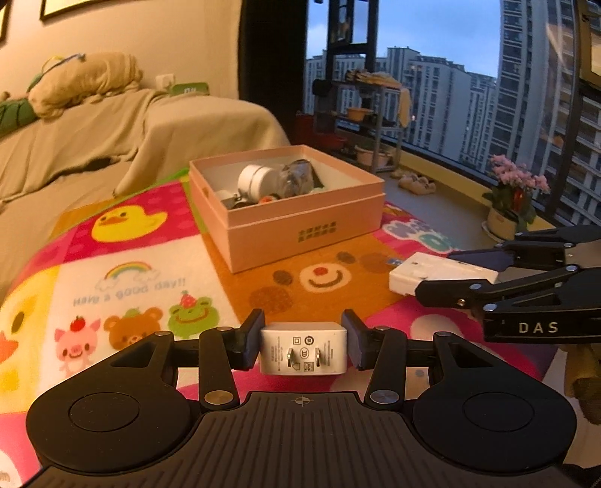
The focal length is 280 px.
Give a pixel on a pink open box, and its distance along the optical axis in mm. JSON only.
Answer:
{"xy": [297, 235], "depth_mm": 288}

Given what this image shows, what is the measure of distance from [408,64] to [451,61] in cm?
44.2

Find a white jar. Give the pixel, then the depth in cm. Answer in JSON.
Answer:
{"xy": [257, 180], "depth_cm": 37.0}

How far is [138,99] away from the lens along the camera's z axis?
82.4 centimetres

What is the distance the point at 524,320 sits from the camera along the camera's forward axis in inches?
3.89

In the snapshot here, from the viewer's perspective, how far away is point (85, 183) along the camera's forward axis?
27.13 inches

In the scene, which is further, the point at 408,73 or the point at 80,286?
the point at 408,73

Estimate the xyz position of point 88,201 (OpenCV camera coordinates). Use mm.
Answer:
(-559, -124, 576)

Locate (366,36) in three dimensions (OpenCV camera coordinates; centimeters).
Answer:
(64.7, -210.1, 214.8)

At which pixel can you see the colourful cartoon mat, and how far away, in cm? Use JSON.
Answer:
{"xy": [124, 270], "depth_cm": 26.4}

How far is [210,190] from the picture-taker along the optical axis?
0.913 feet

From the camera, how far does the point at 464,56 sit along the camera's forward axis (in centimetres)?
162.1

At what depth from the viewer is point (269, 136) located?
21.41 inches

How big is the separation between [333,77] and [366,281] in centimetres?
322.7

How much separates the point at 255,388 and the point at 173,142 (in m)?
0.47

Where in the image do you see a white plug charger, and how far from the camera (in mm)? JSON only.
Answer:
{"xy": [303, 348], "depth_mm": 121}

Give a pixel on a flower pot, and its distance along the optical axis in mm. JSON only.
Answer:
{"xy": [507, 222], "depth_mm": 1335}

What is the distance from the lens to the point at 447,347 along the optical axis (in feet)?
0.26

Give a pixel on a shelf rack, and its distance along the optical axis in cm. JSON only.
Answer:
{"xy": [368, 116], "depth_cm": 210.1}

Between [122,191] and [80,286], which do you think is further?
[122,191]

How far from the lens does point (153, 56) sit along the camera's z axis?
0.91 m

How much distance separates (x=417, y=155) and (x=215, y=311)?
93.33 inches

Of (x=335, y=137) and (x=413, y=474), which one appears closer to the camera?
(x=413, y=474)
